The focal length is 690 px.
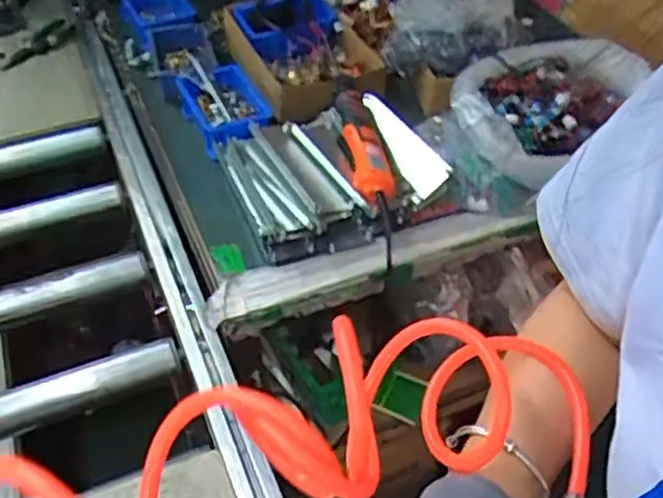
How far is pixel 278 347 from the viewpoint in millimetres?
1071

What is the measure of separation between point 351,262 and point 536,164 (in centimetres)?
26.3

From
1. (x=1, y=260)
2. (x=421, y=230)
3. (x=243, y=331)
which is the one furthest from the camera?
(x=1, y=260)

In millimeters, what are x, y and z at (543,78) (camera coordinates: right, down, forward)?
(291, -234, 951)

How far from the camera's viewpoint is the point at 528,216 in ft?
2.918

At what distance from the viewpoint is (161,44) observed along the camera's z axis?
1185mm

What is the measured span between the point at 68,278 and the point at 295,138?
33.9cm

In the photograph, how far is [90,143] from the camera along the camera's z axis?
1.098 m

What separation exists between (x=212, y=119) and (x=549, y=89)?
0.473 meters

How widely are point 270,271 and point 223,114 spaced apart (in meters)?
0.312

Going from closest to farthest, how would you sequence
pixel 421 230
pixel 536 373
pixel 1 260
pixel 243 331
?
pixel 536 373 → pixel 243 331 → pixel 421 230 → pixel 1 260

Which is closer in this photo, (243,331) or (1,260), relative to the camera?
(243,331)

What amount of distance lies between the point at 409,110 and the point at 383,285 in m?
0.337

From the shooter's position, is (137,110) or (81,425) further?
(137,110)

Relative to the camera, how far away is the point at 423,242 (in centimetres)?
83.9

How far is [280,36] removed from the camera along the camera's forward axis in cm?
111.1

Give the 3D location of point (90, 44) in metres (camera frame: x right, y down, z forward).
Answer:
(-0.437, -0.371, 1.255)

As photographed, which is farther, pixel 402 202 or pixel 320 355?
pixel 320 355

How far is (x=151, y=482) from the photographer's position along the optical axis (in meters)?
0.298

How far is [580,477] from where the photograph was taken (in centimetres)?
37.9

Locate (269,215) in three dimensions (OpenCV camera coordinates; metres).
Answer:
(-0.073, -0.039, 0.811)

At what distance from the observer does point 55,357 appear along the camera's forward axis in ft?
5.272

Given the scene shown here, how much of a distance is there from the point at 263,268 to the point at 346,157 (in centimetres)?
17.5
